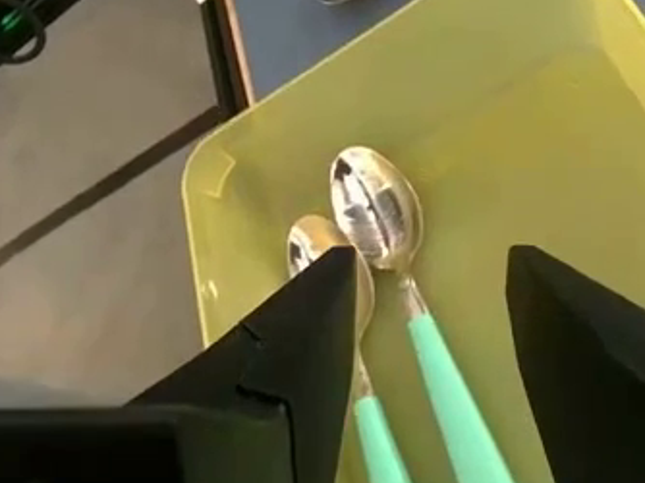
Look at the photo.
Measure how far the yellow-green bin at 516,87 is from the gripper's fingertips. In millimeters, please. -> 182
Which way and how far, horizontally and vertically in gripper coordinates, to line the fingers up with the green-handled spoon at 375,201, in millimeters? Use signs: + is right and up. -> (-17, -45)
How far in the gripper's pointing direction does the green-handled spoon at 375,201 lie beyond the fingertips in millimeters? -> 142
